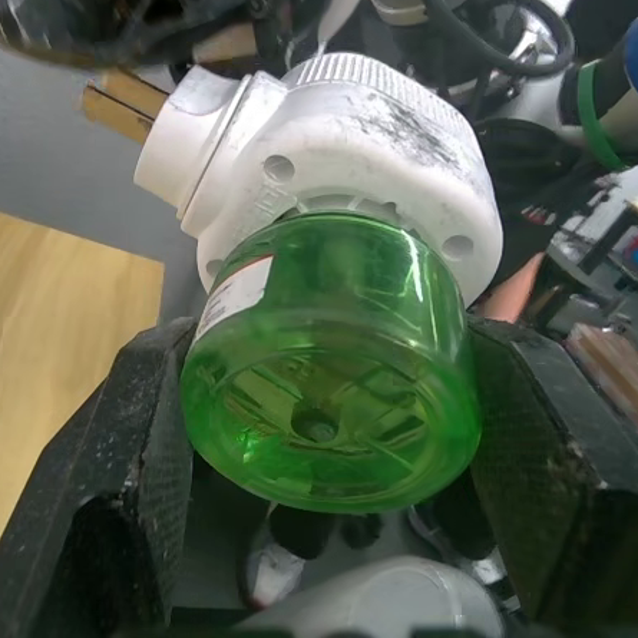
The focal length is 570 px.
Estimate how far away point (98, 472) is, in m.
0.061
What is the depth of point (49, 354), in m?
0.369
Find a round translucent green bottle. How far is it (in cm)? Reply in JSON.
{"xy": [327, 386], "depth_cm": 7.8}
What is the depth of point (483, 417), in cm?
8.1
